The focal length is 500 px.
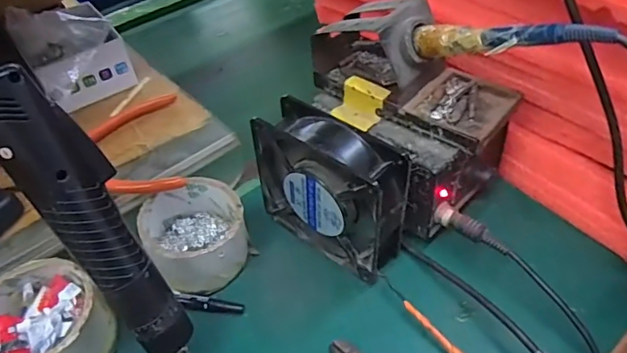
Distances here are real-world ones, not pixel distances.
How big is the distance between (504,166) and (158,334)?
33.3cm

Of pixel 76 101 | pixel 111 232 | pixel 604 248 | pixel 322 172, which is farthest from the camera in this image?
pixel 76 101

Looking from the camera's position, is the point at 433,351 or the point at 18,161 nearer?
the point at 18,161

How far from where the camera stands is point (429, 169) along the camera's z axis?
14.57 inches

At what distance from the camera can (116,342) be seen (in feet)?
1.232

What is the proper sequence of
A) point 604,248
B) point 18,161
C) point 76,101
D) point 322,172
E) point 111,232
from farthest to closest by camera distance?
point 76,101, point 604,248, point 322,172, point 111,232, point 18,161

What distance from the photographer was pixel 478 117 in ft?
1.286

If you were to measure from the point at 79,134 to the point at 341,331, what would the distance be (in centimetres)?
23.1

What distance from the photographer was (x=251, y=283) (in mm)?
413

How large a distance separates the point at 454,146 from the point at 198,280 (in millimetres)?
226

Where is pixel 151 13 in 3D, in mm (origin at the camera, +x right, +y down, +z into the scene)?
(-241, -243, 746)

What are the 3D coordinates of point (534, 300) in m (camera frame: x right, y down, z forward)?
(0.172, 0.096, 0.388)

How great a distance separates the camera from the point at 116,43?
1.597 feet

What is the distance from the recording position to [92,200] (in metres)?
0.286

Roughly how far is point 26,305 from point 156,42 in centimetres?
50.9

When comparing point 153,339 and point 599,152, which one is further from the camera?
point 599,152

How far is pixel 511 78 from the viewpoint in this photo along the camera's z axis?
0.428 meters

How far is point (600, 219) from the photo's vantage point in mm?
412

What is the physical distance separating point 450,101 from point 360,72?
0.287 feet

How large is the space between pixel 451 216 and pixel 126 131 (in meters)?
0.300

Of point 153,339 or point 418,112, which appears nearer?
point 153,339

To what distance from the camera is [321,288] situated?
1.333 ft

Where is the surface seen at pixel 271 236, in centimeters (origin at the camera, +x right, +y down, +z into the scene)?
(-3.7, 5.3, 44.2)
